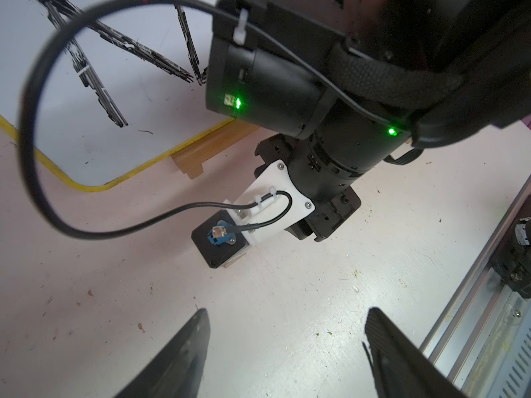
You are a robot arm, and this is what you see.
From the hand's current position, the wooden stand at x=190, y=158 is to the left.
Seen from the camera, the wooden stand lies at a depth of 10 inches.
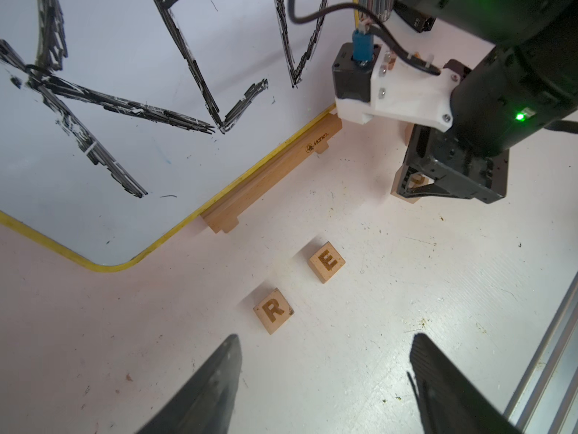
From the hand's current position, the wooden stand at x=221, y=215 is to the left.
Seen from the camera, the wooden stand at x=221, y=215 lies at a depth of 10 inches.
